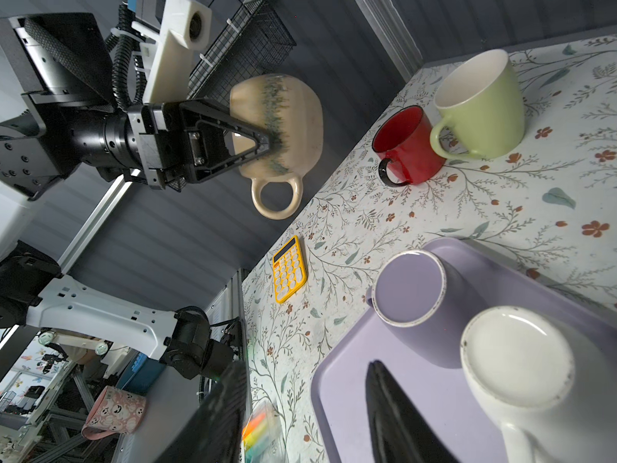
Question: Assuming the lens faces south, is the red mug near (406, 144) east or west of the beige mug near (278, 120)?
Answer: west

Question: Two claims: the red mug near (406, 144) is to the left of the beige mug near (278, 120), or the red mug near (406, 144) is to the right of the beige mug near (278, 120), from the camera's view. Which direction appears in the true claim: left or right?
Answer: right

